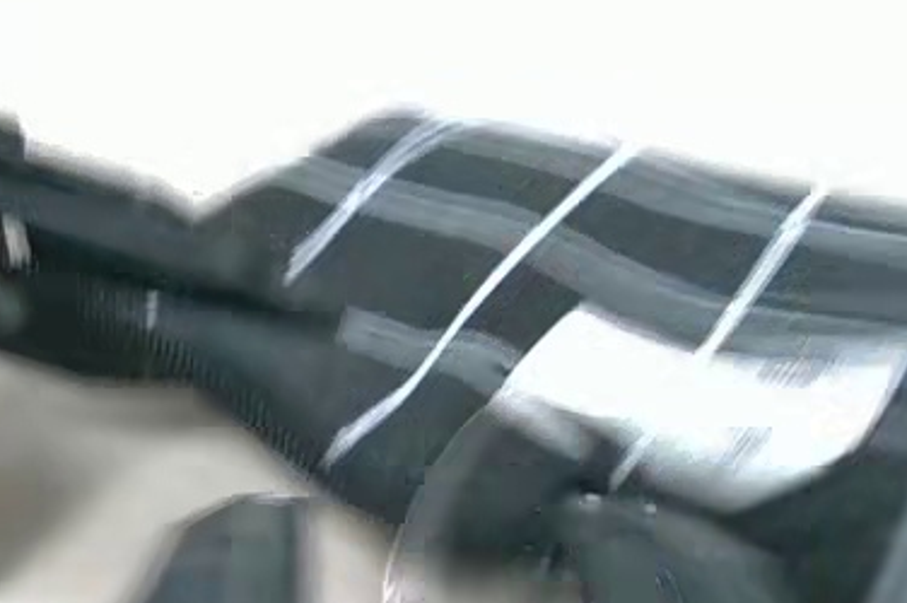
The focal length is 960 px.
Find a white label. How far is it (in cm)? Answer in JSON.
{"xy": [729, 428], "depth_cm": 12.5}
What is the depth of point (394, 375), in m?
0.165
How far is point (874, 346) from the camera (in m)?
0.130
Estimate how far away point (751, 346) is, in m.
0.139
